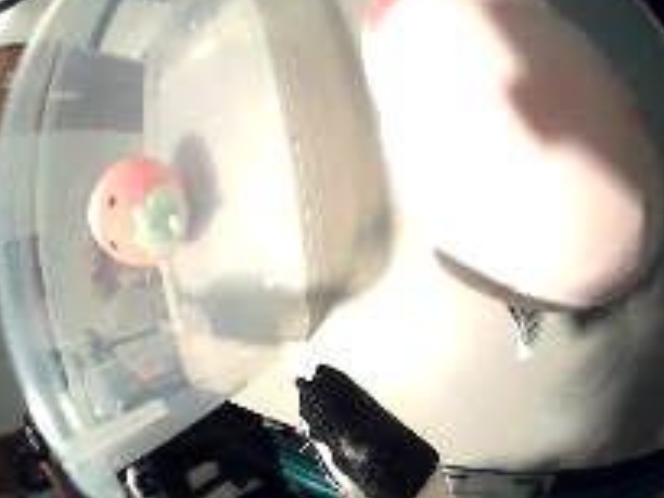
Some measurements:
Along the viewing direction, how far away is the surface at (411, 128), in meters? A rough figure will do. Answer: About 0.15 m
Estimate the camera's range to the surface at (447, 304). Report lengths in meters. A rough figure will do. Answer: About 0.14 m
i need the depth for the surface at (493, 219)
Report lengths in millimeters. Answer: About 129 mm
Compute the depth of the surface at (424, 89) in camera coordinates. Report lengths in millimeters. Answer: About 140 mm
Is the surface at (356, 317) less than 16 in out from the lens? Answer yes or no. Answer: Yes
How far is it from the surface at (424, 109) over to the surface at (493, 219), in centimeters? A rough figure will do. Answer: About 8 cm
